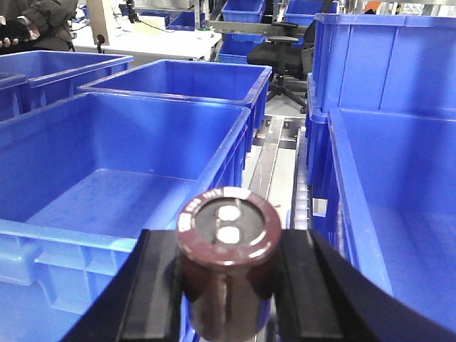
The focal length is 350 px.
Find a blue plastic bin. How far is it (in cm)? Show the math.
Pixel: (374, 60)
Edges: (384, 16), (384, 110)
Size in pixels = 110 - 16 = 94 px
True size ≈ 14.2 cm
Depth = focal length × true size / size in pixels = 350 × 14.2 / 94 = 52.9 cm
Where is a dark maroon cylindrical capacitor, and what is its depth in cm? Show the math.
Pixel: (229, 228)
Edges: (182, 264), (275, 264)
Size in pixels = 275 - 182 = 93 px
True size ≈ 2.6 cm
Depth = focal length × true size / size in pixels = 350 × 2.6 / 93 = 9.8 cm
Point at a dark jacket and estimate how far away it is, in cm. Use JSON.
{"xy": [51, 14], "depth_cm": 135.4}
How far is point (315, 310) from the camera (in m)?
0.085
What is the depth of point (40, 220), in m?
0.540
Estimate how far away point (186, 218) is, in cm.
10.0
